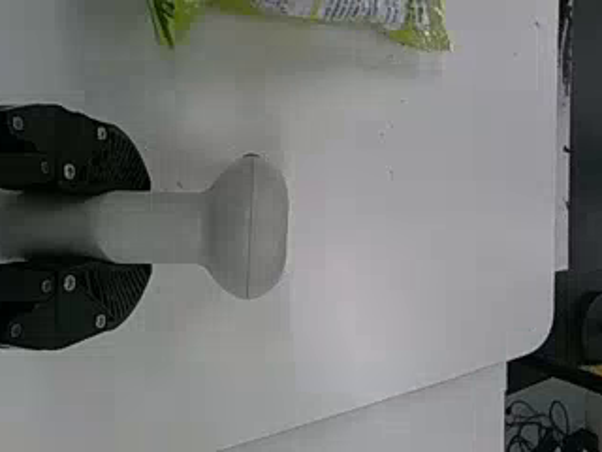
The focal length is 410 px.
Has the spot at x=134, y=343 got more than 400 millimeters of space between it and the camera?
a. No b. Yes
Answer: a. No
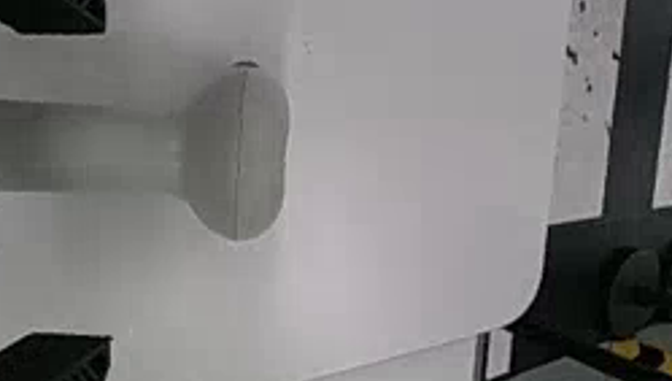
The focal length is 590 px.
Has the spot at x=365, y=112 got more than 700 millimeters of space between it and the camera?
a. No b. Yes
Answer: a. No
